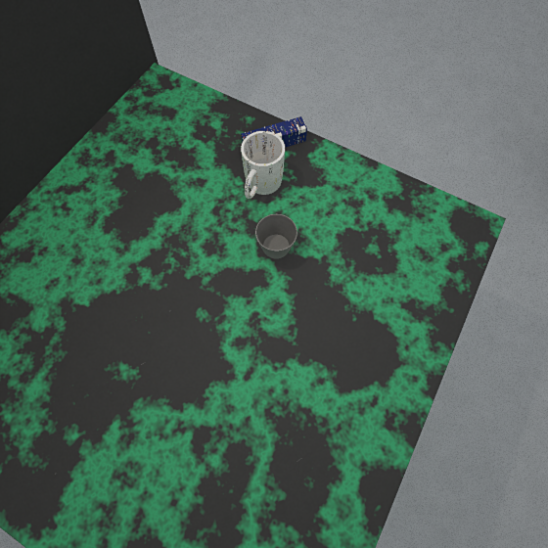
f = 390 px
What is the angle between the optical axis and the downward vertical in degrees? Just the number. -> 22
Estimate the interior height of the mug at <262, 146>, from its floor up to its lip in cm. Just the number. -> 9.4
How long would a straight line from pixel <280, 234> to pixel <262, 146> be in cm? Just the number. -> 18.5
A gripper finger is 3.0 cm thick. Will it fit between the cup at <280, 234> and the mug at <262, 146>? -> yes
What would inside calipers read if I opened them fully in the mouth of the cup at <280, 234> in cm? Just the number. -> 7.4
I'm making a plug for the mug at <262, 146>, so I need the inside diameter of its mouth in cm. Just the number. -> 7.4
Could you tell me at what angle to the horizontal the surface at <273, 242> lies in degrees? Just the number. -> 0
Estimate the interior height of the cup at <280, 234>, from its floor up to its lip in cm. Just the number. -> 5.8
